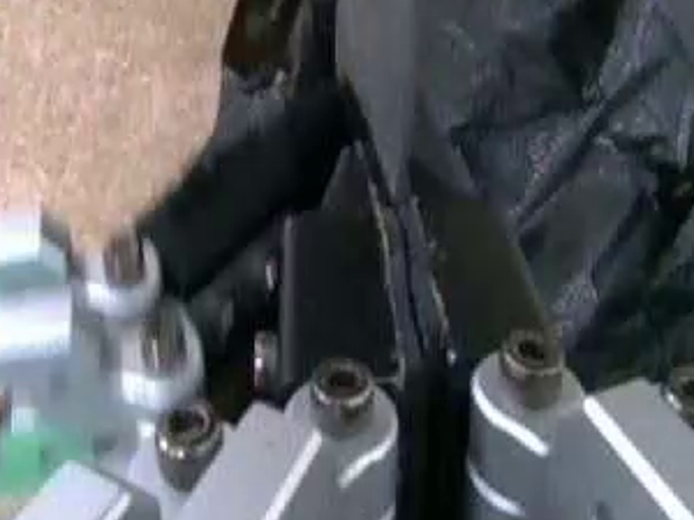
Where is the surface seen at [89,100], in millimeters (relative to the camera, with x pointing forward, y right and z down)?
(557, -198, -92)

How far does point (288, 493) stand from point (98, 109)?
52.4 centimetres

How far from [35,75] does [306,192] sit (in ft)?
1.650

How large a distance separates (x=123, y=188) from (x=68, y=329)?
0.454 metres

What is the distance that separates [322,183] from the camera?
5.37 inches

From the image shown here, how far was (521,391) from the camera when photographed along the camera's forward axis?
87 millimetres

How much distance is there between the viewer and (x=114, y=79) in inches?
22.02

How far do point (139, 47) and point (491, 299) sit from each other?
51.3cm

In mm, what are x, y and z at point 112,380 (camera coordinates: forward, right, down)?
(107, -34, 13)

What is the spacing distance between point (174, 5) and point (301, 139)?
470 millimetres

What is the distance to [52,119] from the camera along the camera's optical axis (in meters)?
0.556

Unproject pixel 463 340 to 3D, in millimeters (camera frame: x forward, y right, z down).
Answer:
(93, 14, 7)

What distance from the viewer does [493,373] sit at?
0.089m

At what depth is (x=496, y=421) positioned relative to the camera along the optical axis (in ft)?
0.278

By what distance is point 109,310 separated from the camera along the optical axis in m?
0.109

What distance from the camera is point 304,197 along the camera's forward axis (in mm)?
135

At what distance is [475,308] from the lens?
0.321ft
